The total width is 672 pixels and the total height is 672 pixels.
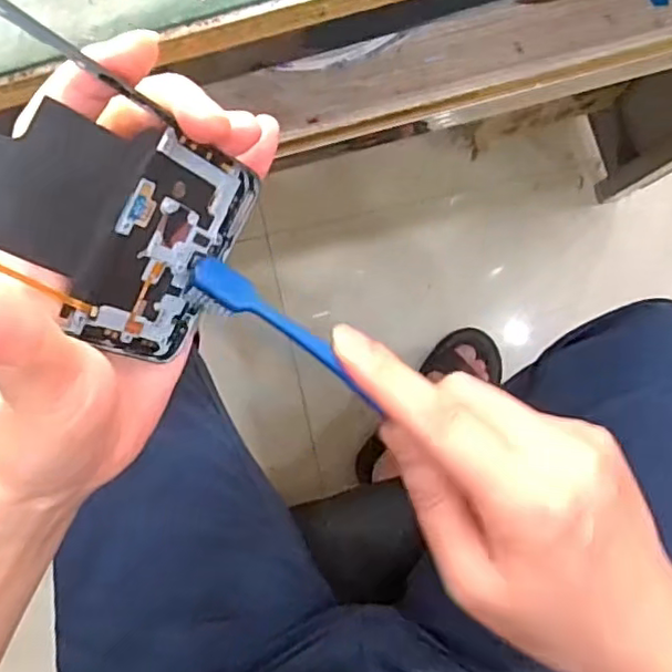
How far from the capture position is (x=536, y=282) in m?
0.971

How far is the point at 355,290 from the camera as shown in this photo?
3.209 ft

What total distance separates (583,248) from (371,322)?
1.051ft

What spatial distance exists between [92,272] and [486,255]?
82.6 cm

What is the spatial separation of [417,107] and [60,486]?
27.8 centimetres

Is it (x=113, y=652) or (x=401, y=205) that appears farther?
(x=401, y=205)

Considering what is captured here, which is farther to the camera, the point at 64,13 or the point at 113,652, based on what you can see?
the point at 113,652

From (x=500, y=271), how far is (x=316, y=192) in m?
0.289

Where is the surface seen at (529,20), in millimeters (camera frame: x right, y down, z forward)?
(109, -184, 378)

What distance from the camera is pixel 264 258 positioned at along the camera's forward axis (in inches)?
38.90

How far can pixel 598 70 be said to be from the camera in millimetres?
392

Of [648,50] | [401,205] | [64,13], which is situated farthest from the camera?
[401,205]

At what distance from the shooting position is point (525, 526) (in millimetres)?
229

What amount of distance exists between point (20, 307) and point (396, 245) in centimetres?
84.2

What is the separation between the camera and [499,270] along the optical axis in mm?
969

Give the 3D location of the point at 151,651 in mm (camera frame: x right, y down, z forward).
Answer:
(-127, 207, 460)

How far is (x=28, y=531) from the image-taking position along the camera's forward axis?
0.772ft

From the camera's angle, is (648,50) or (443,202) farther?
(443,202)

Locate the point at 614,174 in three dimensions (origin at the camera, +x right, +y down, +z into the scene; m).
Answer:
(0.364, -0.222, 0.907)

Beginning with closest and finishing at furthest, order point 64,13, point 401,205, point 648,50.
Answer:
1. point 64,13
2. point 648,50
3. point 401,205

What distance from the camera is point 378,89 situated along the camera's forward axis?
37.4 cm

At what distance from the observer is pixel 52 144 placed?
0.177 m

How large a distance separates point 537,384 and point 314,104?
0.335m
